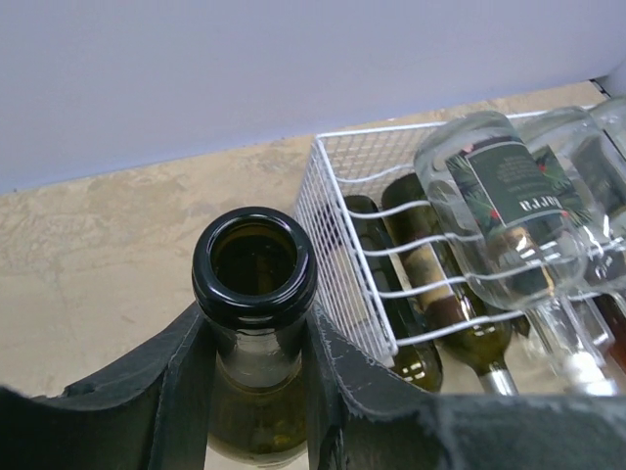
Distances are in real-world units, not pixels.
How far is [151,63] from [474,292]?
372 mm

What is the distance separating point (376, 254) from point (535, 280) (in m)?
0.126

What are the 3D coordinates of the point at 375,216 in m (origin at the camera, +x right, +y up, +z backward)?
(0.058, 0.017, -0.410)

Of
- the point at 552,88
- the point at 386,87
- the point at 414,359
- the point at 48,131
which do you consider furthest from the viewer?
the point at 552,88

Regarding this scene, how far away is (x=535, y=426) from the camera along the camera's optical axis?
0.110 ft

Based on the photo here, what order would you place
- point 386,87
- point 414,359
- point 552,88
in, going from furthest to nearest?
1. point 552,88
2. point 386,87
3. point 414,359

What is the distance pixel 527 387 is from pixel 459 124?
29.8 cm

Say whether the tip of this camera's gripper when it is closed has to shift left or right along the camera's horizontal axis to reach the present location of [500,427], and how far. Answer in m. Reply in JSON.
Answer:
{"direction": "right", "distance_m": 0.033}

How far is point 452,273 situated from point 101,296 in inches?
13.85

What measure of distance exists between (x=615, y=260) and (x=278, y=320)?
0.378m

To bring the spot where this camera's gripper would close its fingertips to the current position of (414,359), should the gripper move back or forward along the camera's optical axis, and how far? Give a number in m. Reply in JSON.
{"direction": "forward", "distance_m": 0.237}

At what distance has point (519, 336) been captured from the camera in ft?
1.639

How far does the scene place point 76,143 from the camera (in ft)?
1.492

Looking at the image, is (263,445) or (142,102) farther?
(142,102)

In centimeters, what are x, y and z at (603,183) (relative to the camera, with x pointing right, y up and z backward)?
(26.5, 4.7, -40.4)

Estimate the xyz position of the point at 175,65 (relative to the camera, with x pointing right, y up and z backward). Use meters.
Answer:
(-0.142, 0.174, -0.423)

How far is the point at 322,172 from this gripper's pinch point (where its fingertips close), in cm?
25.5

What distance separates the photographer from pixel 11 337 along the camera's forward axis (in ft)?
1.272

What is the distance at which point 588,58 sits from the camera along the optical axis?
2.375ft

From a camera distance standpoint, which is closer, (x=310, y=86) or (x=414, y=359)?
(x=414, y=359)

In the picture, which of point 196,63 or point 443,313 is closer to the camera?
point 443,313

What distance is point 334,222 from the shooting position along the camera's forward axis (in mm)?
380

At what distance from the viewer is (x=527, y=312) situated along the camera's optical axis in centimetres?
34.5

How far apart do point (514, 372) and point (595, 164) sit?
0.232m

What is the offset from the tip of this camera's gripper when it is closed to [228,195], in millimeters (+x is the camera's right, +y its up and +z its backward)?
(-87, 74, -368)

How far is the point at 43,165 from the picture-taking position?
18.08 inches

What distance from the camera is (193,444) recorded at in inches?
3.60
